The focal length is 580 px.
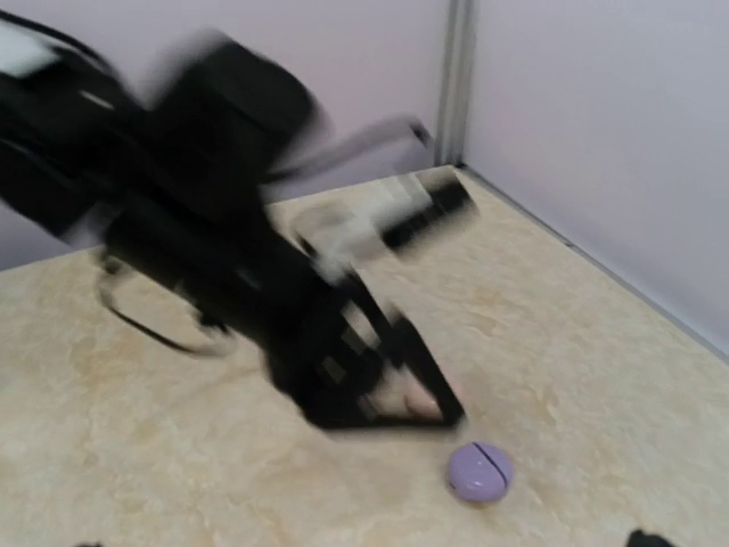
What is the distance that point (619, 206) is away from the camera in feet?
2.22

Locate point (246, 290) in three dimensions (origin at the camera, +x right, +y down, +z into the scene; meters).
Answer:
(-0.055, 0.008, 0.281)

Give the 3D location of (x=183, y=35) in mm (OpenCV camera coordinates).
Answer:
(-212, -288, 658)

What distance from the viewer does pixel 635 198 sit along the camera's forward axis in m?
0.65

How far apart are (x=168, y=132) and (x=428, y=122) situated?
0.73 metres

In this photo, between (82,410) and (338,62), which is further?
(338,62)

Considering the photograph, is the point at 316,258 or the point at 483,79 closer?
the point at 316,258

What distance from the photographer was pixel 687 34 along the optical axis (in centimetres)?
52.8

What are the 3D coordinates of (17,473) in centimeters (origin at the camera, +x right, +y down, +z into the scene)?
(-27.7, 16.2, 41.9)

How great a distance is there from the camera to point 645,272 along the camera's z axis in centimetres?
66.6

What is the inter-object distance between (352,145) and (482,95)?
213 mm

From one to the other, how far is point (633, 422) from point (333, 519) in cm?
27.9

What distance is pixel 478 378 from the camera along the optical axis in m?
0.53

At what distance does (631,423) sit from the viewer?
480 millimetres

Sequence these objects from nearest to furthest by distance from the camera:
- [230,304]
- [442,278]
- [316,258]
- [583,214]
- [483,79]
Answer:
[230,304], [316,258], [442,278], [583,214], [483,79]

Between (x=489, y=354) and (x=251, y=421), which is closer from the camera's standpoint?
(x=251, y=421)

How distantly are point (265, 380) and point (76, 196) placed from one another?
0.30 m

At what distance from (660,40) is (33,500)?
0.74m

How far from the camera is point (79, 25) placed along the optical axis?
0.59 m

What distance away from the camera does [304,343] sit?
0.28 meters

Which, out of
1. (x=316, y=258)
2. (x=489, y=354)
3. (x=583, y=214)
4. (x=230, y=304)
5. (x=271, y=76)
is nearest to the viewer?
(x=271, y=76)

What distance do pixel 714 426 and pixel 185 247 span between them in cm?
48.2

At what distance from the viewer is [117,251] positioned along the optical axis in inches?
10.68
